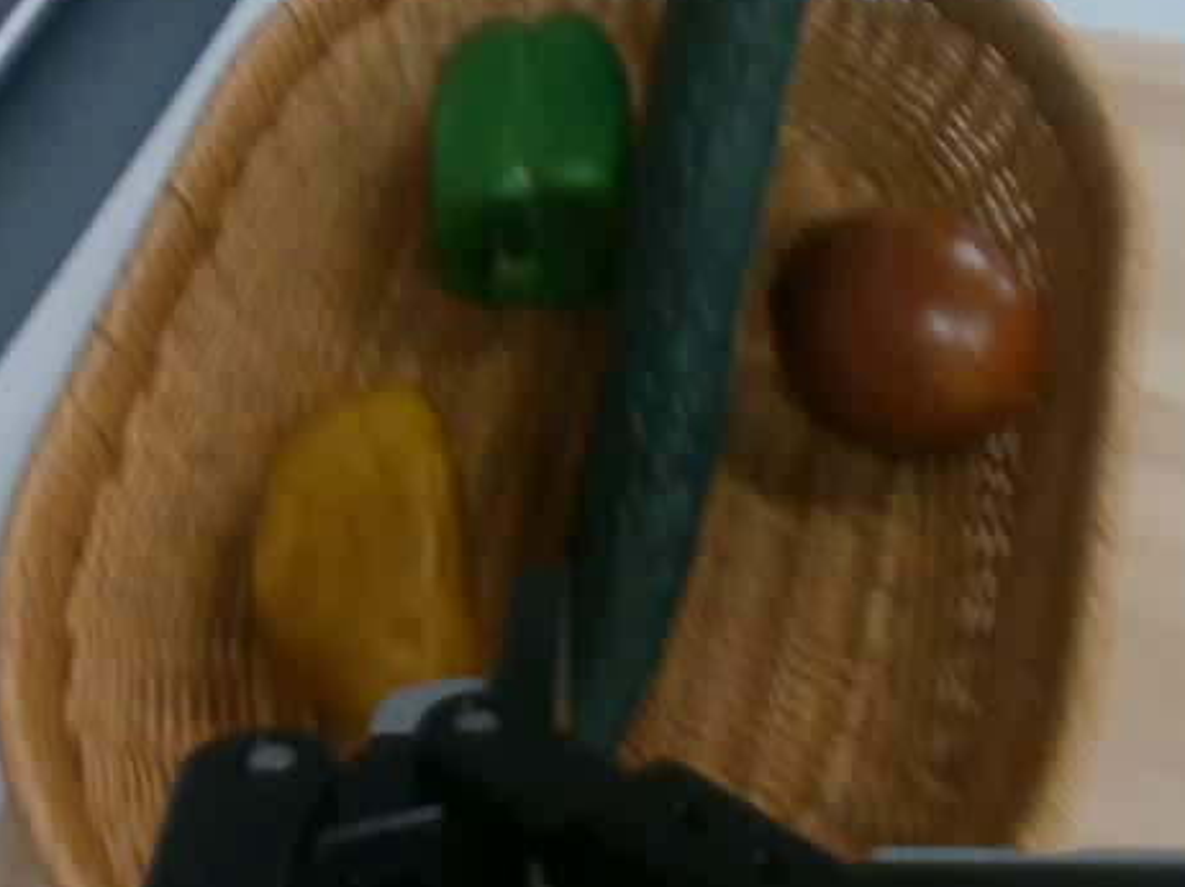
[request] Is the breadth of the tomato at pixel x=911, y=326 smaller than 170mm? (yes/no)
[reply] yes
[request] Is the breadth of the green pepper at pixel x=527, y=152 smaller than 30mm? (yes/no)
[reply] no
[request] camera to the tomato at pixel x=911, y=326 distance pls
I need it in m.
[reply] around 0.408m
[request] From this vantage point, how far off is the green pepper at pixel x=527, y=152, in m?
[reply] around 0.434m
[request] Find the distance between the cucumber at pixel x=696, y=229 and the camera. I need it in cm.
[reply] around 40.8cm
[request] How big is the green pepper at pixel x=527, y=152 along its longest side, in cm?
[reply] around 8.4cm
